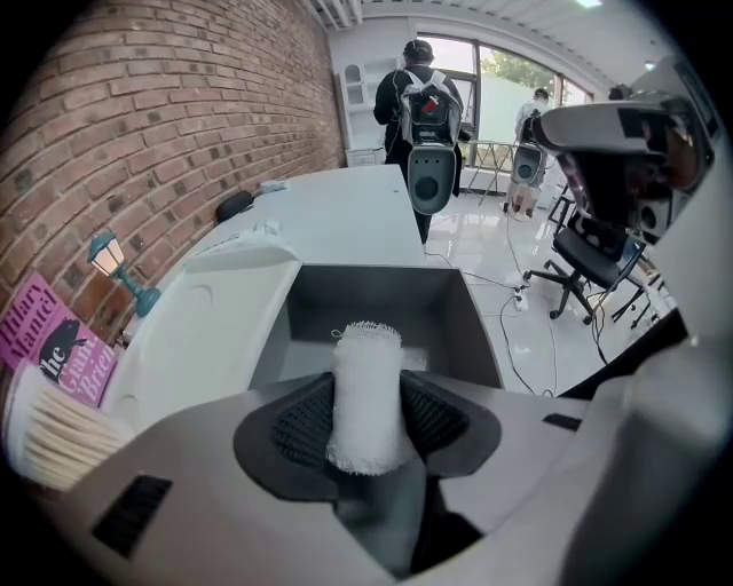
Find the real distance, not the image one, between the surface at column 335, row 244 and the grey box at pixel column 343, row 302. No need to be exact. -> 145 millimetres
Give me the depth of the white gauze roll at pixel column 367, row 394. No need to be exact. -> 80 millimetres
